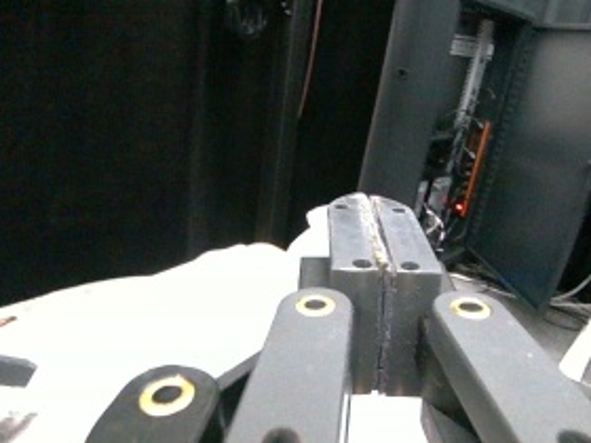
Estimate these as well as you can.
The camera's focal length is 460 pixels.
Question: Say which is more distant from the camera: the surface at column 218, row 51 or the surface at column 74, row 313.
[1] the surface at column 74, row 313 [2] the surface at column 218, row 51
Answer: 2

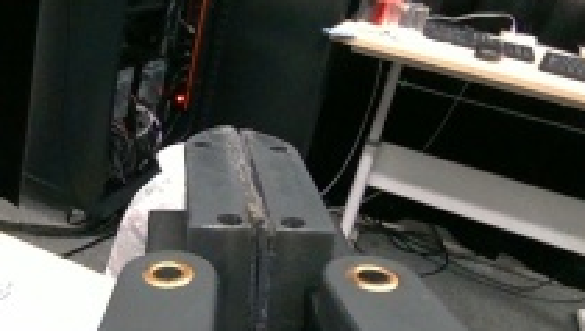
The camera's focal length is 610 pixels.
Question: Say which is more distant from the camera: the surface at column 416, row 176 or the surface at column 277, row 179.
[1] the surface at column 416, row 176 [2] the surface at column 277, row 179
Answer: 1

